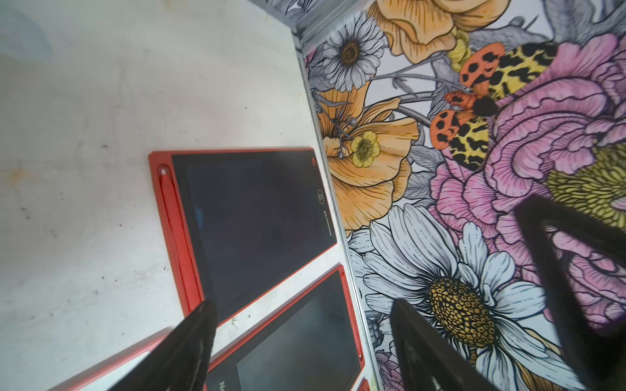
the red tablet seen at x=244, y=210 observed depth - 231 millimetres
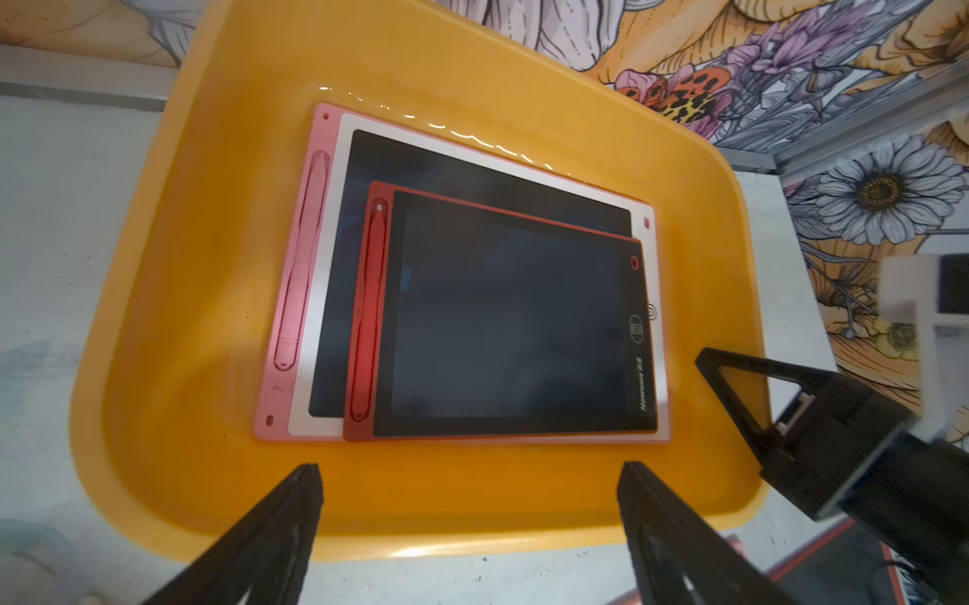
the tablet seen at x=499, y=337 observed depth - 226 millimetres
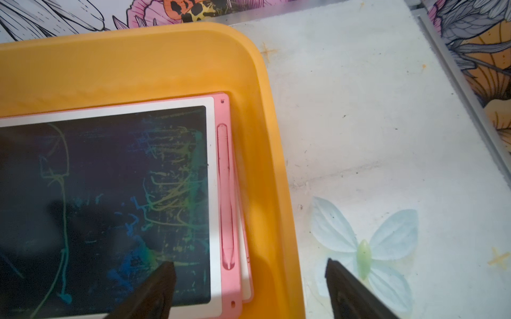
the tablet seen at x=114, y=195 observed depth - 168 millimetres
